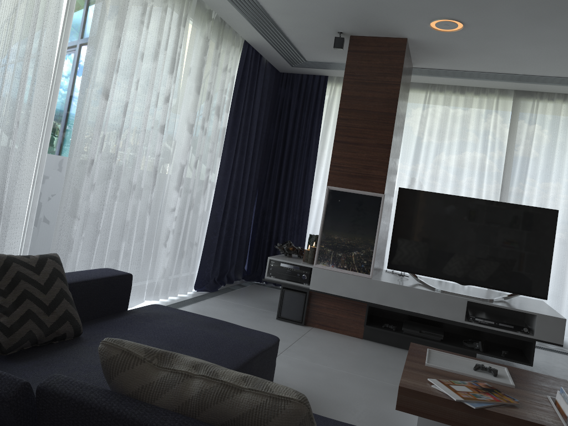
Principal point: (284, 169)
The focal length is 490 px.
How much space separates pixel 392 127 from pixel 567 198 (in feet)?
7.34

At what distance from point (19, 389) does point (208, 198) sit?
153 inches

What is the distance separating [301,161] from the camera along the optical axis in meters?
5.85

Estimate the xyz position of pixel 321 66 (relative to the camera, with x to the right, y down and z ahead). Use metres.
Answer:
(0.42, -1.14, 5.45)

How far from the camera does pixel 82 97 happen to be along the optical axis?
300 centimetres

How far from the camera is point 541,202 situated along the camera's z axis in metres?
5.03

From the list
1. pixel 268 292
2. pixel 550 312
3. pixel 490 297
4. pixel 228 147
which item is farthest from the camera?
pixel 268 292

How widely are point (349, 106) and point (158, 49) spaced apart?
167 cm

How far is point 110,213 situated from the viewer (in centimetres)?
340

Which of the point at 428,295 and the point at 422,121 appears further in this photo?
the point at 422,121

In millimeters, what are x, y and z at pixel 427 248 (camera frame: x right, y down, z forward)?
(1196, 659, 4087)

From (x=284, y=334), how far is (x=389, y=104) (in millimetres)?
2070

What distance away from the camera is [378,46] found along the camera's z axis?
13.9ft

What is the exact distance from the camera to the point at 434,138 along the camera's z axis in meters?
5.51

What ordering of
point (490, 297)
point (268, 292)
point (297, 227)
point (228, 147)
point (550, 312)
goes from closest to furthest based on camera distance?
1. point (550, 312)
2. point (490, 297)
3. point (228, 147)
4. point (268, 292)
5. point (297, 227)

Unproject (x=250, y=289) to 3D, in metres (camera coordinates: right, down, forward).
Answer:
(-0.37, 1.31, 5.35)

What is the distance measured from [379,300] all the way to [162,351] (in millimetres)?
3186

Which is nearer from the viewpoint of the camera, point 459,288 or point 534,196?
point 459,288

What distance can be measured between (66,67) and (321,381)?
2.52m

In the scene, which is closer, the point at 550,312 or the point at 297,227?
the point at 550,312

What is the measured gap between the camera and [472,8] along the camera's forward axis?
11.2 feet

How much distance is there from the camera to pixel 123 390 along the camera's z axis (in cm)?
98

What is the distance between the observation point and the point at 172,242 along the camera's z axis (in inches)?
169
